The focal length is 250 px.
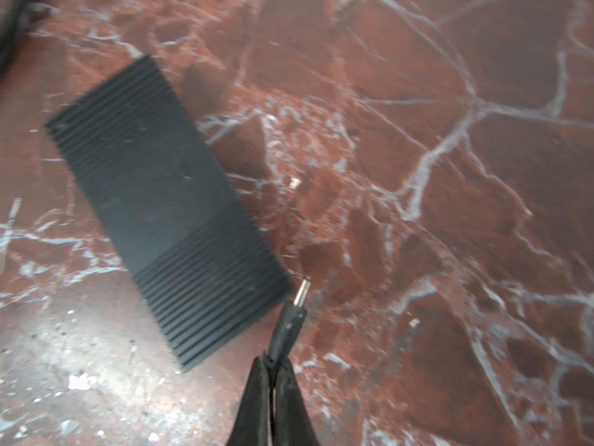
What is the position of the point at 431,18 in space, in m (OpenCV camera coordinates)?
(0.084, -0.121, 0.171)

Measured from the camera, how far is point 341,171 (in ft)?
0.514

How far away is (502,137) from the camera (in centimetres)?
16.8

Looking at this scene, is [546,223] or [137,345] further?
[546,223]

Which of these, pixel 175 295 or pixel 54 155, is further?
pixel 54 155

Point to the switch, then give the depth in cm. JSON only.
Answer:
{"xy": [168, 208], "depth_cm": 12.1}

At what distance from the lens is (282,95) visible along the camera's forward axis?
0.517 feet

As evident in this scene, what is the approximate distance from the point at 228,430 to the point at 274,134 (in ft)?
0.534

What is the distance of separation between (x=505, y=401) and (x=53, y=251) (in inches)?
10.77

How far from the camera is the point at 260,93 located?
15.6 cm

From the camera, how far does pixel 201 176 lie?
12.4 centimetres

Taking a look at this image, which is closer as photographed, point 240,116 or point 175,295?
point 175,295

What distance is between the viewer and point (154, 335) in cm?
13.7

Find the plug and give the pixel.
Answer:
(293, 312)

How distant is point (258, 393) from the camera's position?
72mm

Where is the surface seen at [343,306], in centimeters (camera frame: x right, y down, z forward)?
(2.6, 4.6, 15.0)

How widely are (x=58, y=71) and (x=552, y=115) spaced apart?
1.015 feet

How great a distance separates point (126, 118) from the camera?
123 millimetres

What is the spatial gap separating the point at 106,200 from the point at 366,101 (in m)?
0.158
